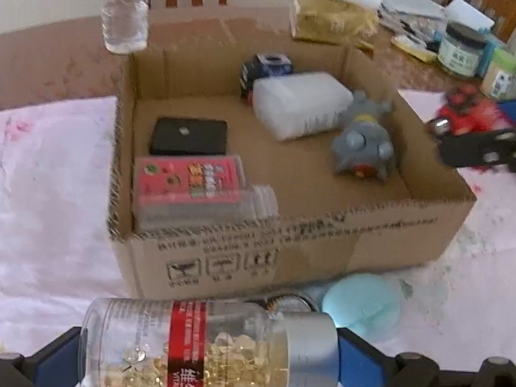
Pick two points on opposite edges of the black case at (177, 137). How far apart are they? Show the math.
True size: about 6.8 cm
Endpoints: (150, 136), (227, 139)
Size in pixels = sqrt((227 - 150)^2 + (139 - 136)^2) = 77 px
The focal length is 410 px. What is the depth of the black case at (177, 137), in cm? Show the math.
Distance = focal length * true size / size in pixels = 410 * 6.8 / 77 = 36.2 cm
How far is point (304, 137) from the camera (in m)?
0.375
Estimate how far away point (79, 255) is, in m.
0.296
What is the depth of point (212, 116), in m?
0.394
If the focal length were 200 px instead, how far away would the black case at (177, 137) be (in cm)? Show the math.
Distance = focal length * true size / size in pixels = 200 * 6.8 / 77 = 17.7 cm
